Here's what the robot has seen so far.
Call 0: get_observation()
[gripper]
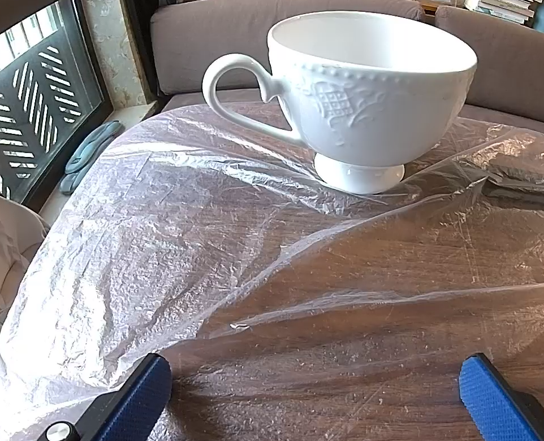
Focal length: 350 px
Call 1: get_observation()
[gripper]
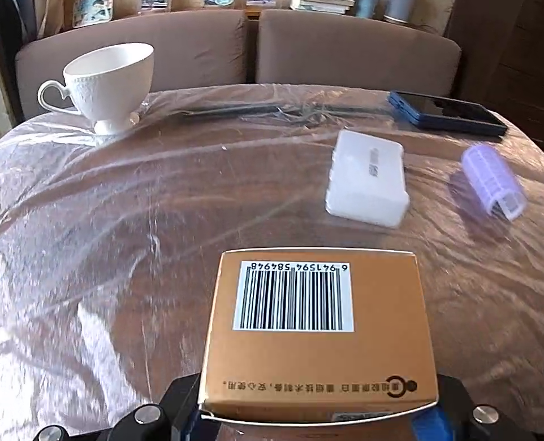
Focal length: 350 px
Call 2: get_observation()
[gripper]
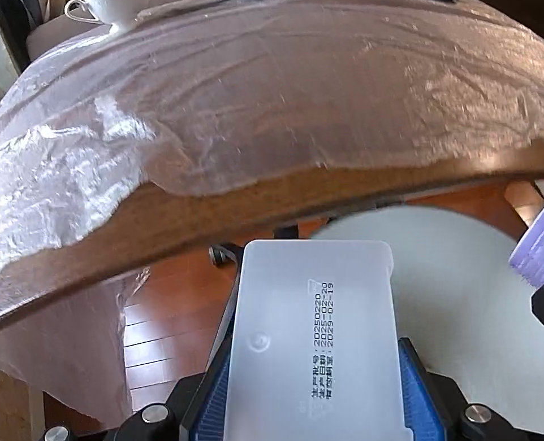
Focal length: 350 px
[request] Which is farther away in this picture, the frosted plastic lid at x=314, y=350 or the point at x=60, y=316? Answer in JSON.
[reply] {"answer": "point at x=60, y=316"}
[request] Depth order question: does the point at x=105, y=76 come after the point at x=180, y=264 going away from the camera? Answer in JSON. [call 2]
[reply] {"answer": false}
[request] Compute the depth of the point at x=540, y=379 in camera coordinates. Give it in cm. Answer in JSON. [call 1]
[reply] {"answer_cm": 15.0}
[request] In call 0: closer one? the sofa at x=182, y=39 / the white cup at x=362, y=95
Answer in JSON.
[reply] {"answer": "white cup"}
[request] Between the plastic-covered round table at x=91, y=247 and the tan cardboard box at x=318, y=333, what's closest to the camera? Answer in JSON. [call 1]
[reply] {"answer": "tan cardboard box"}
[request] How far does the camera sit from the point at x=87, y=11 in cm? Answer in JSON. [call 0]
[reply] {"answer_cm": 93.9}
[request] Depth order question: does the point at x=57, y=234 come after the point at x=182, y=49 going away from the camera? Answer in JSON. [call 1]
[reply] {"answer": false}
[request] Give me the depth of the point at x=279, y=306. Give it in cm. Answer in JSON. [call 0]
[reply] {"answer_cm": 12.0}
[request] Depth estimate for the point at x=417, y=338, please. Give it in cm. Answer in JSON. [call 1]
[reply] {"answer_cm": 7.1}
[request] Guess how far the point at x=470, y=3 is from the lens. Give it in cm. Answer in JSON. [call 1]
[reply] {"answer_cm": 128.8}
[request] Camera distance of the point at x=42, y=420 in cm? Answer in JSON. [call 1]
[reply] {"answer_cm": 12.3}
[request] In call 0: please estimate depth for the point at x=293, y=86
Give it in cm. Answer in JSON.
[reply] {"answer_cm": 11.7}
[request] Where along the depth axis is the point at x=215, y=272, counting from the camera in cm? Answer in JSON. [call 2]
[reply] {"answer_cm": 109.5}
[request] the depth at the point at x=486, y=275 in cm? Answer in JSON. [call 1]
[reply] {"answer_cm": 20.7}
